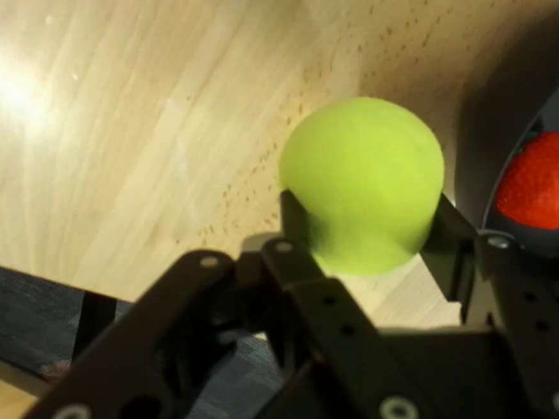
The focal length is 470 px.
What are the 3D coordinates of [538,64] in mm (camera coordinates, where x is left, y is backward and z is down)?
(-92, -163, -52)

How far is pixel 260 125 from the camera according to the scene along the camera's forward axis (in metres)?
0.21

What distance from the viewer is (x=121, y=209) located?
0.720ft

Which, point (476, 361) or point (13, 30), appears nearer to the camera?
point (476, 361)

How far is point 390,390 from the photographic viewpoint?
7.0 cm

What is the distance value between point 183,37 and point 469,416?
162mm

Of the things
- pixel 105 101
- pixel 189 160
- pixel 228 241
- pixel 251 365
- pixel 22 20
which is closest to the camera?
pixel 22 20

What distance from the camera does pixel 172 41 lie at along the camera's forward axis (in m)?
0.18

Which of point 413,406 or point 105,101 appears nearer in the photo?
point 413,406

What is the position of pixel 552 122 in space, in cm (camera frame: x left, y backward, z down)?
(-13.9, -23.3, -4.4)

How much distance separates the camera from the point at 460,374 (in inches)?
3.23

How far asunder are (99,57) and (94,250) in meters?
0.10

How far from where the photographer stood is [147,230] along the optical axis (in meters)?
0.23

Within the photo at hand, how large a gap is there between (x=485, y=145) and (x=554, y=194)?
47 millimetres

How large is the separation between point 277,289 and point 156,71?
120 mm

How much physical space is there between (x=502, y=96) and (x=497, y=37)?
40 mm

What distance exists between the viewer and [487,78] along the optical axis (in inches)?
8.28

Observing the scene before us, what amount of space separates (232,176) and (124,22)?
0.08m

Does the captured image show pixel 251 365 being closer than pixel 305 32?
No

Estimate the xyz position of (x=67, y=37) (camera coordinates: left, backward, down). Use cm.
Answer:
(7.8, -17.5, -6.4)

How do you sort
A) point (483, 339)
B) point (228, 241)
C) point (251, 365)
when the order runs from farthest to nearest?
point (251, 365) → point (228, 241) → point (483, 339)

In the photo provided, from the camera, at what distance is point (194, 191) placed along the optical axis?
22.1cm

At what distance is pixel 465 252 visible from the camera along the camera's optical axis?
0.433ft
